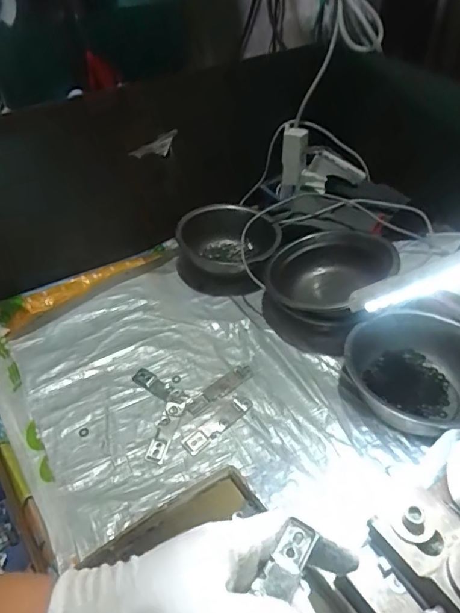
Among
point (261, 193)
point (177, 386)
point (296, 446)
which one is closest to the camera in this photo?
point (296, 446)

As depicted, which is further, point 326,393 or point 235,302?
point 235,302

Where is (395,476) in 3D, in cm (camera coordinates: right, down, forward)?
(16.6, 17.0, 47.7)

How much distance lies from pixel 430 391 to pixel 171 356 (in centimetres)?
30.7

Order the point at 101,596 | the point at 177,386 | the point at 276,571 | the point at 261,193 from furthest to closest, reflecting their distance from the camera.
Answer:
the point at 261,193 > the point at 177,386 > the point at 276,571 > the point at 101,596

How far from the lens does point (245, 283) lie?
666mm

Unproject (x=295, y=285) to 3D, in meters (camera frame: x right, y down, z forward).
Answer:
(0.091, -0.030, 0.658)

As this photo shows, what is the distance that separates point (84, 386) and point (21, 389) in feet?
0.219

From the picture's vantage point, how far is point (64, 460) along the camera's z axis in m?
0.486

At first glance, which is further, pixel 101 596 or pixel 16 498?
pixel 16 498

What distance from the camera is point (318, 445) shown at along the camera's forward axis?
49.9 centimetres

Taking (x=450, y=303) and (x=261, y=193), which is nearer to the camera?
(x=450, y=303)

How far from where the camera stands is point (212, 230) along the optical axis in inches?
28.74

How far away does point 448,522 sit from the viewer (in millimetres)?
325

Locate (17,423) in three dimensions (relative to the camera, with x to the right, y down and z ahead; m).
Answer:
(-0.227, 0.124, 0.507)

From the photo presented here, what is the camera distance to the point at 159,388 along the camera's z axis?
55.1 centimetres

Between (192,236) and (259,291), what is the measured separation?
14.5 centimetres

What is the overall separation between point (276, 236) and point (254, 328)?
15.1 cm

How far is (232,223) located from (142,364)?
0.278 m

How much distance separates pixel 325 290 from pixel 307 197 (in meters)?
0.146

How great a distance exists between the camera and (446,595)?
0.940ft

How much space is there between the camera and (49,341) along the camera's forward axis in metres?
0.601

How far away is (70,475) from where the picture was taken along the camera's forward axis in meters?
0.475
